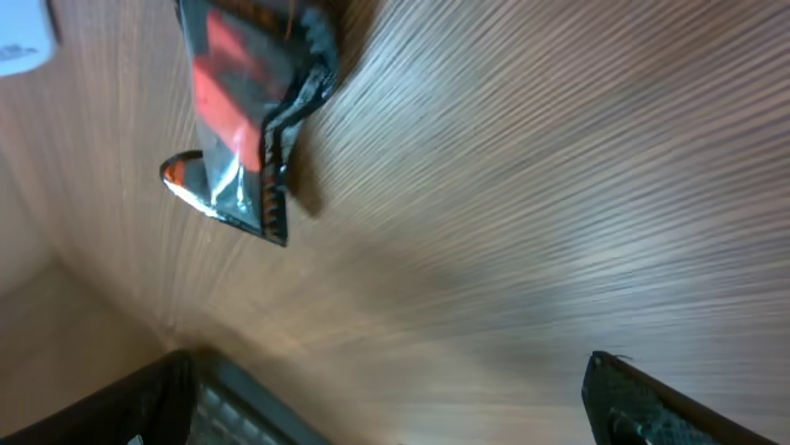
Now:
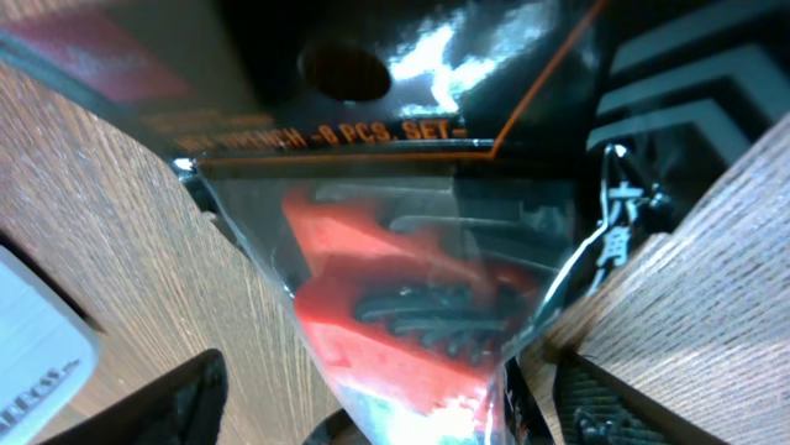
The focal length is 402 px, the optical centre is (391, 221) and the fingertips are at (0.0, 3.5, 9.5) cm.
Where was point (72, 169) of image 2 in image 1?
out of view
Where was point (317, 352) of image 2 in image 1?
[195, 92]
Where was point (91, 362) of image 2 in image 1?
[44, 58]
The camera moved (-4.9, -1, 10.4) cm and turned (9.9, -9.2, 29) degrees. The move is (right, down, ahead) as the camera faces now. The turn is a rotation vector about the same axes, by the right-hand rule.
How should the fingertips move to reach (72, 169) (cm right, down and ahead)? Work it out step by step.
In image 1: out of view, so can't triangulate
Depth ≈ 9.4 cm
Right of the camera ≈ -7.6 cm
Down from the camera ≈ -1.2 cm
From the fingertips = (right, down, depth) − fingertips = (-7.6, -1.2, 9.4) − (0.0, 3.5, 9.5) = (-7.6, -4.7, -0.1) cm
Would the fingertips close on that exact spot? no
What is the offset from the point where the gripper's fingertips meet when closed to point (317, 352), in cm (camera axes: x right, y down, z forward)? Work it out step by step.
In image 1: (195, 92)
Lens distortion: small
With the camera's turn undone = (195, 92) rotated by (-9.9, 9.2, -29) degrees = (253, 254)
Shift in y = 254 − 352 = -98 px
Pixels from centre = 254 − 221 = 33 px
Depth = (focal length × move down − pixels from centre × move ahead) ÷ shift = (402 × (-1) − 33 × 10.4) ÷ (-98) = (-402 − 343.2) ÷ (-98) = -745.2 ÷ (-98) = 7.6 cm
Right of the camera = (x − centre x) × depth ÷ focal length = (317 − 391) × 7.6 ÷ 402 = -1.4 cm
Down from the camera = (y − centre y) × depth ÷ focal length = (352 − 221) × 7.6 ÷ 402 = 2.5 cm
From the fingertips = (right, down, depth) − fingertips = (-1.4, 2.5, 7.6) − (0.0, 3.5, 9.5) = (-1.4, -1.0, -1.9) cm
Would the fingertips close on that exact spot? maybe
